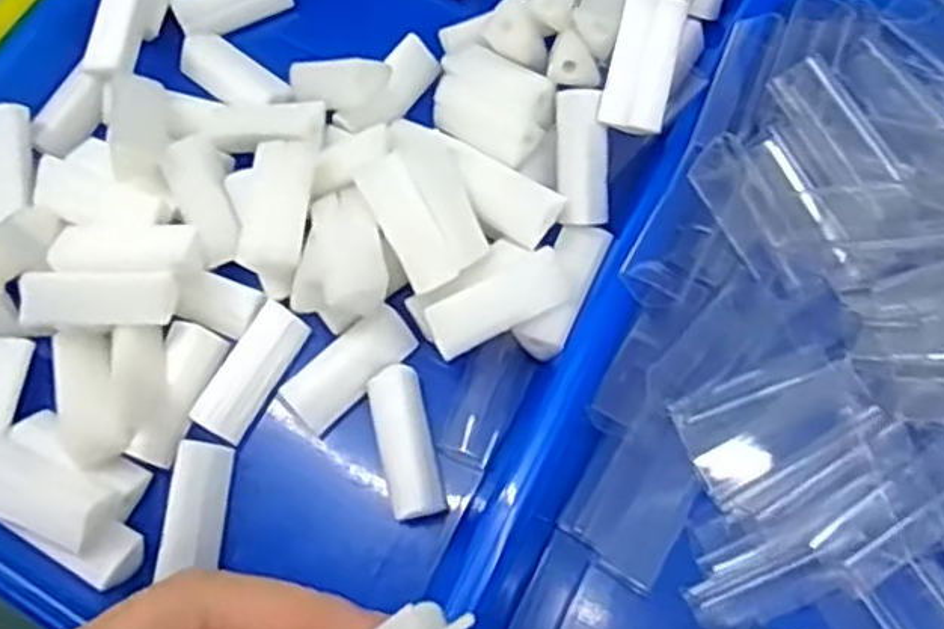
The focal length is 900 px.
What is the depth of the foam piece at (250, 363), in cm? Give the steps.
Opposite edges: (289, 310), (209, 432)
Physical span ≈ 4.9 cm
Apparent span = √((289 - 209)² + (432 - 310)²) = 146 px
Depth = focal length × physical span / apparent span = 900 × 4.9 / 146 = 30.2 cm
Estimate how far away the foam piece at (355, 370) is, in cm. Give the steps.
Opposite edges: (295, 417), (405, 321)
Physical span ≈ 4.9 cm
Apparent span = √((405 - 295)² + (417 - 321)²) = 146 px
Depth = focal length × physical span / apparent span = 900 × 4.9 / 146 = 30.2 cm
